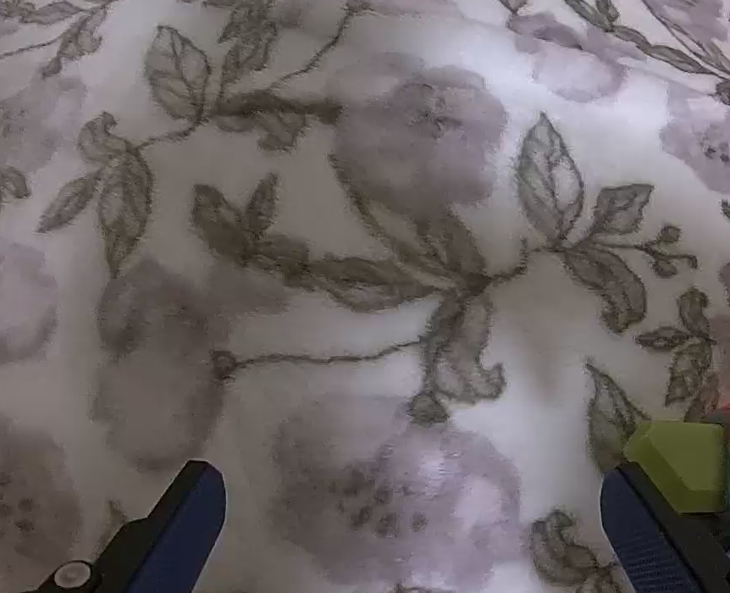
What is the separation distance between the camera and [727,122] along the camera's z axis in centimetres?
17.2

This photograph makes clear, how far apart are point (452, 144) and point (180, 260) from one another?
0.10m

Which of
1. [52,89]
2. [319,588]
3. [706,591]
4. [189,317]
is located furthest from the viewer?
[52,89]

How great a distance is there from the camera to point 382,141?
0.17m

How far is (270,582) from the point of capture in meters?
0.13

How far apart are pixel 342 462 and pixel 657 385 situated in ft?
0.35

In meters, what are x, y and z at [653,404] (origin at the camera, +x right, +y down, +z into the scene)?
(0.095, 0.035, 0.150)

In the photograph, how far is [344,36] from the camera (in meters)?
0.19

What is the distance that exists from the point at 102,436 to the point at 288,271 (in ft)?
0.26

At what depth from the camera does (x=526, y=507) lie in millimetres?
141

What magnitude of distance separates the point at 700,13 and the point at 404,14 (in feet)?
0.56

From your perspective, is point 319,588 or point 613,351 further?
point 613,351

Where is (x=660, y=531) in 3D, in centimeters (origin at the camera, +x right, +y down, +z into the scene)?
(5.5, 4.4, 7.9)

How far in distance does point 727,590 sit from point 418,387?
10.3 centimetres

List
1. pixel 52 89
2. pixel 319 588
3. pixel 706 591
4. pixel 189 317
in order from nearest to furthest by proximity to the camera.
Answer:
pixel 706 591 → pixel 319 588 → pixel 189 317 → pixel 52 89

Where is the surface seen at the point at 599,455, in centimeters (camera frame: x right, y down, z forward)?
(7.3, 4.9, 14.5)

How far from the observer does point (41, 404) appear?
0.14 meters

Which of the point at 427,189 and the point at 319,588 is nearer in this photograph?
the point at 319,588

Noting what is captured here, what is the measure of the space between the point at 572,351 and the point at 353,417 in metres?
0.07

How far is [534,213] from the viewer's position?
0.17 meters

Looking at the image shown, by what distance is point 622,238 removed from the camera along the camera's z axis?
16.6 centimetres

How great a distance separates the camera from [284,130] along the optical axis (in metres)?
0.17
